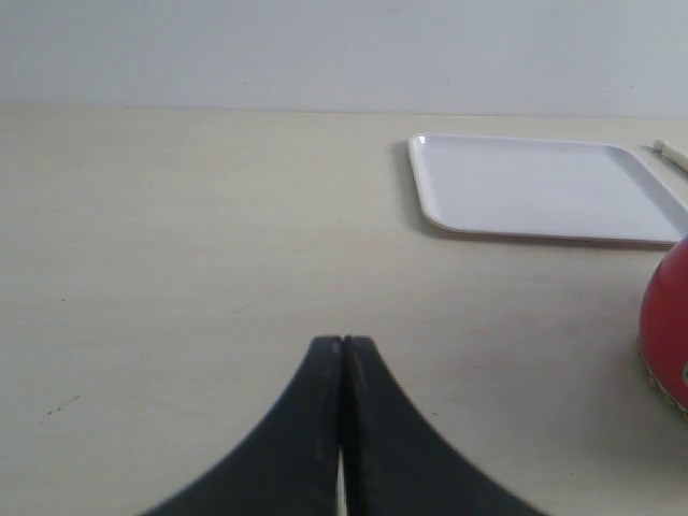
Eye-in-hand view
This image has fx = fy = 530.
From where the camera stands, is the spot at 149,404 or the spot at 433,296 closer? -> the spot at 149,404
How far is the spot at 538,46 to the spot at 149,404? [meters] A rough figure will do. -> approx. 0.59 m
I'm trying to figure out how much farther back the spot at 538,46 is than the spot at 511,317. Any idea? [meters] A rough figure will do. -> approx. 0.27 m
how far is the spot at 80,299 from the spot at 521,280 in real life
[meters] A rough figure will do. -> approx. 0.33 m
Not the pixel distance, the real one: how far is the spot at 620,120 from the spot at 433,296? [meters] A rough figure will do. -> approx. 0.47 m
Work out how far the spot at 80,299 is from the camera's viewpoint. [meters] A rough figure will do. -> approx. 0.37 m
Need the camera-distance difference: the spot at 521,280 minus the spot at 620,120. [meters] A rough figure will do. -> approx. -0.29 m
